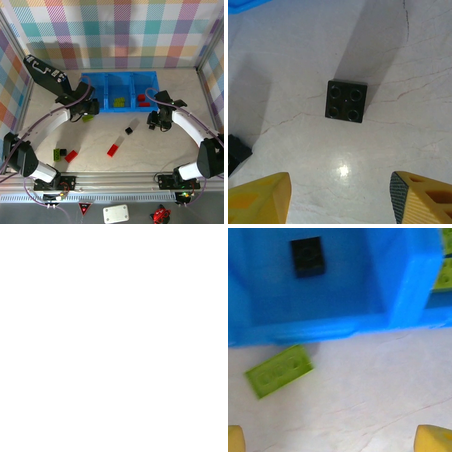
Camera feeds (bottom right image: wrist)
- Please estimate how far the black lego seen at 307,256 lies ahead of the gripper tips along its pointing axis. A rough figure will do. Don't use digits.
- Eighteen centimetres.
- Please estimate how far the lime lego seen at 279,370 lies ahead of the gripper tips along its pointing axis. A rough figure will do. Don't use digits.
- Fourteen centimetres.
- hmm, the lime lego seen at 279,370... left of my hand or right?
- Left.
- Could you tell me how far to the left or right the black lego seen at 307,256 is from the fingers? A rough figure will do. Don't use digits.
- Left by two centimetres.
